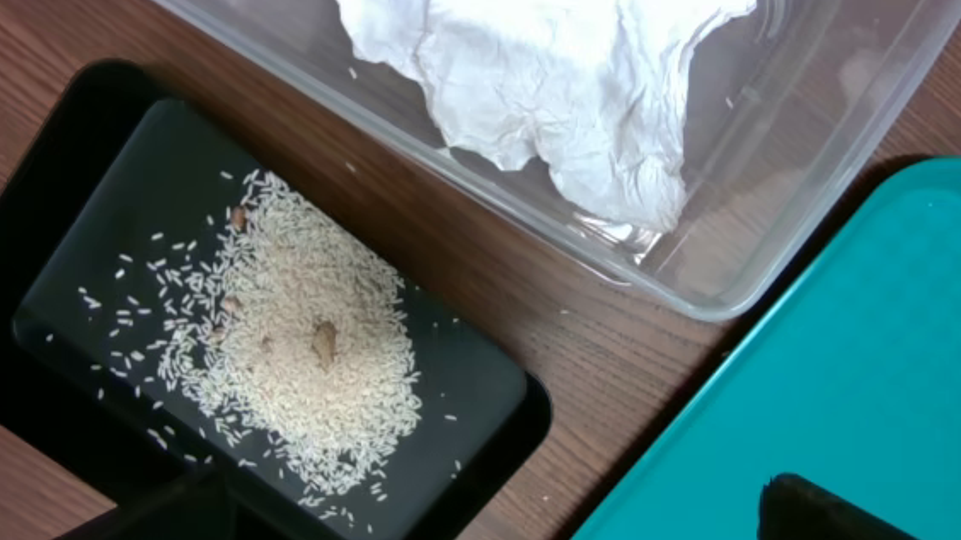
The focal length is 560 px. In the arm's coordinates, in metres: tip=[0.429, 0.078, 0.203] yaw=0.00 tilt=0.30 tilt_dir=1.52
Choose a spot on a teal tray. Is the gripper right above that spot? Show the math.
Teal tray: at (874, 392)
Going straight down, the gripper lands at: (493, 304)
Gap right in the image ≈ 0.215 m
Gap up in the image ≈ -0.048 m
Image right, in the arm's axes = (cos(yaw), sin(yaw)) = (cos(0.00), sin(0.00)) = (1.000, 0.000)
Image up, in the arm's axes = (-sin(yaw), cos(yaw)) = (0.000, 1.000)
Move = gap right × image right + gap up × image up = 0.215 × (1.000, 0.000) + (-0.048) × (0.000, 1.000) = (0.215, -0.048) m
Target = tip + move = (0.429, 0.078) + (0.215, -0.048) = (0.644, 0.030) m
Length of the move = √(0.215² + (-0.048)²) = 0.220 m
Lined up (within 0.02 m)? 0.220 ≥ 0.02, so no
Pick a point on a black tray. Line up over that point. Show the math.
Black tray: at (86, 160)
Going straight down, the gripper lands at: (493, 304)
Gap right in the image ≈ -0.208 m
Gap up in the image ≈ 0.074 m
Image right, in the arm's axes = (cos(yaw), sin(yaw)) = (cos(0.00), sin(0.00)) = (1.000, 0.000)
Image up, in the arm's axes = (-sin(yaw), cos(yaw)) = (0.000, 1.000)
Move = gap right × image right + gap up × image up = -0.208 × (1.000, 0.000) + 0.074 × (0.000, 1.000) = (-0.208, 0.074) m
Target = tip + move = (0.429, 0.078) + (-0.208, 0.074) = (0.221, 0.152) m
Length of the move = √((-0.208)² + 0.074²) = 0.221 m
Lined up before moving (within 0.02 m)? 0.221 ≥ 0.02, so no
